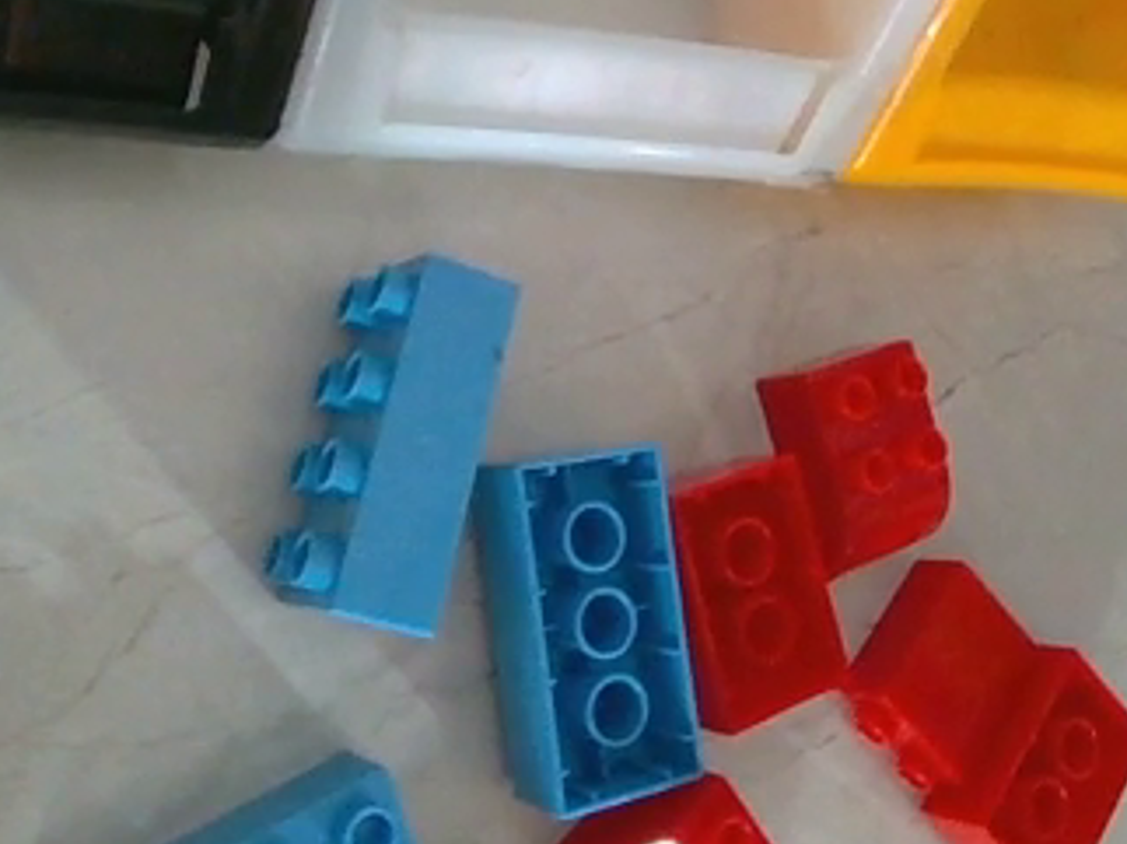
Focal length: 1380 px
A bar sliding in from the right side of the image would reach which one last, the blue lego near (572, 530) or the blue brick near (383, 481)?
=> the blue brick
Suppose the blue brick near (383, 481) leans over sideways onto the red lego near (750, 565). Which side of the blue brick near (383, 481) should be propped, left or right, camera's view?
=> right
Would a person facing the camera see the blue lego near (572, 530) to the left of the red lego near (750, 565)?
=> no
